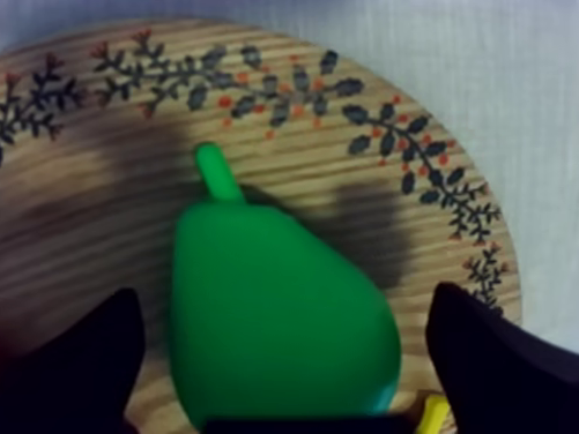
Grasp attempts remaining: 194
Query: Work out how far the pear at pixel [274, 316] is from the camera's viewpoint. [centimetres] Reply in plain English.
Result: Close to 10.3 cm.
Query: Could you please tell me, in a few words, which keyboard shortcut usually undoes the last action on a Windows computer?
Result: Ctrl + Z
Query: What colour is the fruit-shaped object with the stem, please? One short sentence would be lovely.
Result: It is green.
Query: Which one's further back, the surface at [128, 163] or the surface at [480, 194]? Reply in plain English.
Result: That would be the surface at [480, 194].
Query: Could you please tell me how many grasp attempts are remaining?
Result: There are 194 grasp attempts remaining.
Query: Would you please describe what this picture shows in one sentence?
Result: A green pear, probably a toy, rests on a wood-grain plate decorated with leaves and red berries, with dark gripper fingers on either side and a bit of something yellow at the bottom edge.
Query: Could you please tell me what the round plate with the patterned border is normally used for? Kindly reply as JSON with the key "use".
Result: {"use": "holding or serving food"}
